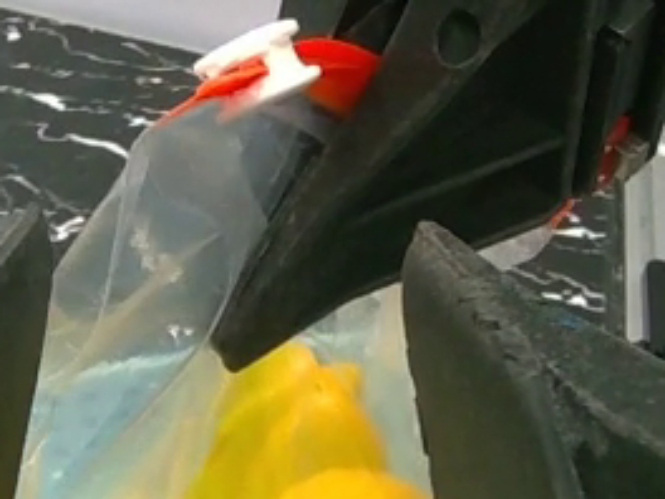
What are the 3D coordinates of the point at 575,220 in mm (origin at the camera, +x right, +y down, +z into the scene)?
(164, -21, 694)

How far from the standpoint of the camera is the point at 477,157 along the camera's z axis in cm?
19.6

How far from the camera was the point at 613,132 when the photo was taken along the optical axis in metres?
0.200

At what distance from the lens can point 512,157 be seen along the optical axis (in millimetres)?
196

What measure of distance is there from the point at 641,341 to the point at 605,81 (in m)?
0.452

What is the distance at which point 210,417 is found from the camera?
22.8 centimetres

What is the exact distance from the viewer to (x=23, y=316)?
143 millimetres

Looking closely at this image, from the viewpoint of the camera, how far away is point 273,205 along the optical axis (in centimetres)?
19.0

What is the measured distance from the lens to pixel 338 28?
7.15 inches

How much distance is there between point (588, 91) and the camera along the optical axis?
189 mm

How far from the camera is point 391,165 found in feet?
0.591

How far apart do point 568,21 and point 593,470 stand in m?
0.111

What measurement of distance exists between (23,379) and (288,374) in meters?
0.107

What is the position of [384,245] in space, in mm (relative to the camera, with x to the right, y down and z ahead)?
(10, -1, 198)

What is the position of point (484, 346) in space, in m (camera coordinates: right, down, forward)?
(0.016, 0.010, 0.111)

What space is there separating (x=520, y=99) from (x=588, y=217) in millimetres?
522
